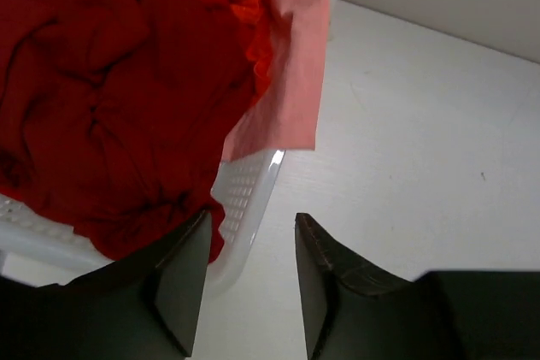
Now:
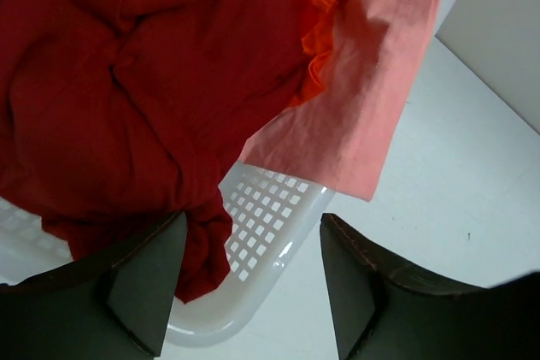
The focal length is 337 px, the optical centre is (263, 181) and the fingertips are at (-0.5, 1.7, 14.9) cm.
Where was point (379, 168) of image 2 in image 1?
[314, 120]
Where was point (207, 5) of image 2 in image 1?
[151, 46]
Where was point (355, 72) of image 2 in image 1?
[283, 58]
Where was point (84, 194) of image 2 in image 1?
[92, 199]
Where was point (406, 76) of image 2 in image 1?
[316, 44]
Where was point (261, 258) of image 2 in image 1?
[241, 221]
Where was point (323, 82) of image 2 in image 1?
[269, 77]
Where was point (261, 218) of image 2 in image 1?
[241, 193]
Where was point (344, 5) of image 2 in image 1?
[272, 16]
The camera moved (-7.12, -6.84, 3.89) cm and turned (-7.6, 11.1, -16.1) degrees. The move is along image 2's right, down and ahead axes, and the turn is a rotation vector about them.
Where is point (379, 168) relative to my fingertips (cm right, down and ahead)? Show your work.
Same point in image 1: (314, 120)
Lens distortion: small
Corrected for the turn = (314, 120) rotated by (7.6, -11.1, 16.1) degrees = (271, 82)
Disparity in x = 271 - 379 = -108 px
Pixels from centre = 271 - 263 = 8 px
Depth = (focal length * move right - pixels from centre * move ahead) / disparity = (337 * (-7.12) - 8 * 3.89) / (-108) = (-2399.44 - 31.12) / (-108) = -2430.56 / (-108) = 22.5 cm
Right of the camera = (x - centre x) * depth / focal length = (379 - 263) * 22.5 / 337 = 7.7 cm
Down from the camera = (y - centre y) * depth / focal length = (168 - 181) * 22.5 / 337 = -0.9 cm
Offset = (right, down, depth) - fingertips = (7.7, -0.9, 22.5) - (-0.5, 1.7, 14.9) = (8.2, -2.6, 7.6) cm
If I closed now, would that point be between the fingertips? no
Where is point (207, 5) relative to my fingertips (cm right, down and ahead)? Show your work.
Same point in image 1: (151, 46)
Lens distortion: small
Corrected for the turn = (151, 46) rotated by (7.6, -11.1, 16.1) degrees = (119, -63)
Disparity in x = 119 - 207 = -88 px
Pixels from centre = 119 - 263 = -144 px
Depth = (focal length * move right - pixels from centre * move ahead) / disparity = (337 * (-7.12) - (-144) * 3.89) / (-88) = (-2399.44 - (-560.16)) / (-88) = -1839.28 / (-88) = 20.9 cm
Right of the camera: about -3.5 cm
Down from the camera: about -11.1 cm
Offset = (right, down, depth) - fingertips = (-3.5, -11.1, 20.9) - (-0.5, 1.7, 14.9) = (-3.0, -12.8, 6.0) cm
If I closed now, would that point be between the fingertips? no
